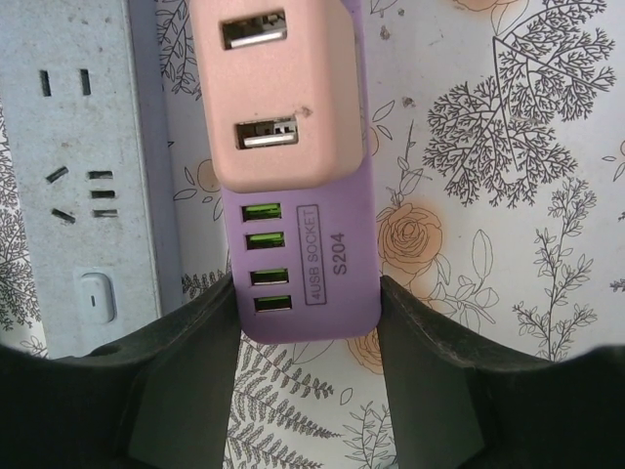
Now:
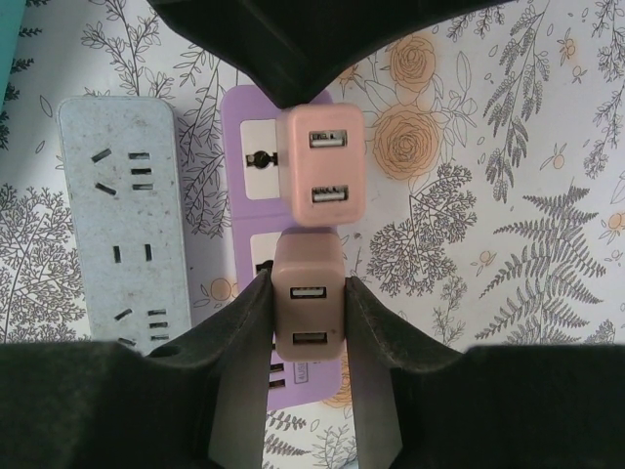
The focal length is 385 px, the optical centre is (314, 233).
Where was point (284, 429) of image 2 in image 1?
[302, 395]
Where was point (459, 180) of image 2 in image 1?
[582, 10]
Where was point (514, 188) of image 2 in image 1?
out of view
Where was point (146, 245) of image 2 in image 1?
[83, 71]
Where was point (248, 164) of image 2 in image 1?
out of view
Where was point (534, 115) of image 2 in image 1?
out of view
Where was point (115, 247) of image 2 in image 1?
[42, 72]
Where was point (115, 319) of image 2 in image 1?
[47, 180]
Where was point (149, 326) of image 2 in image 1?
[91, 195]
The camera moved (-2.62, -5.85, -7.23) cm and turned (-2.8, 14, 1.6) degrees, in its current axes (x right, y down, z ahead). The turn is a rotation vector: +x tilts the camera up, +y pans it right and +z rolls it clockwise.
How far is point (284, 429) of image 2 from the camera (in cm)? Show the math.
Match in image 1: (302, 395)
Lens distortion: small
Corrected for the turn = (302, 395) rotated by (2.8, -14, -1.6) degrees = (211, 380)
Shift in x = 211 − 284 = -73 px
Pixels from centre = 211 − 314 = -103 px
Depth = (focal length × move right − pixels from centre × move ahead) ÷ shift = (385 × (-2.62) − (-103) × (-7.23)) ÷ (-73) = (-1008.7 − 744.69) ÷ (-73) = -1753.39 ÷ (-73) = 24.0 cm
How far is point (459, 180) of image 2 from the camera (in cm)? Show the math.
Match in image 1: (582, 10)
Lens distortion: small
Corrected for the turn = (582, 10) rotated by (2.8, -14, -1.6) degrees = (460, 8)
Shift in y = 8 − 180 = -172 px
Pixels from centre = 8 − 233 = -225 px
Depth = (focal length × move down − pixels from centre × move ahead) ÷ shift = (385 × (-5.85) − (-225) × (-7.23)) ÷ (-172) = (-2252.25 − 1626.75) ÷ (-172) = -3879 ÷ (-172) = 22.6 cm
